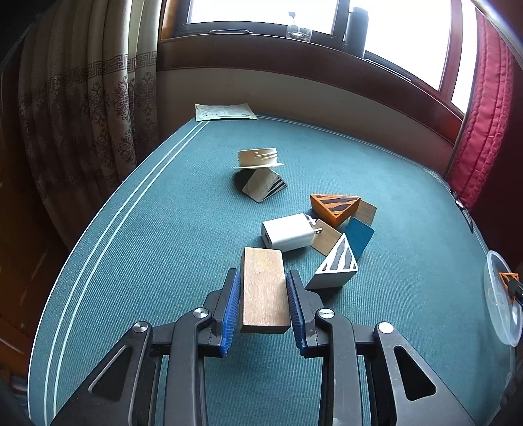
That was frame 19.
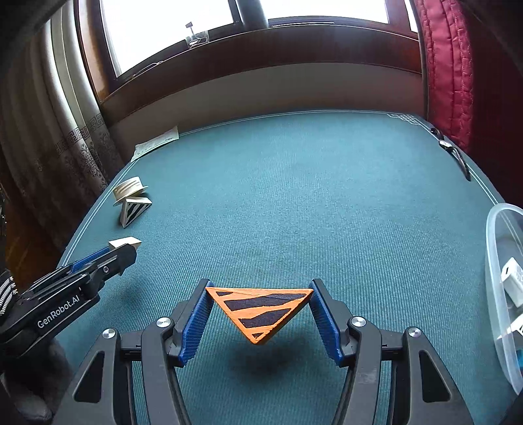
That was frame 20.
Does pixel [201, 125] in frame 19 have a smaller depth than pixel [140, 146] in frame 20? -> yes
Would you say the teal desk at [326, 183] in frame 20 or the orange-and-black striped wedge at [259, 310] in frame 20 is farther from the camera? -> the teal desk
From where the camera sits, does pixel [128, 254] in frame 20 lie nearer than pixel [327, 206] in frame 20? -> yes
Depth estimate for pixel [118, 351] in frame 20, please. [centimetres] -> 5.3cm
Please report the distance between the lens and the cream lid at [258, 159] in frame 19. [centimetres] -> 23.2cm
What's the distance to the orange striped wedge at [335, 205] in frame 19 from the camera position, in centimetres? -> 20.4cm
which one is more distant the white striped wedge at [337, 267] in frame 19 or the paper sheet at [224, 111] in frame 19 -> the paper sheet
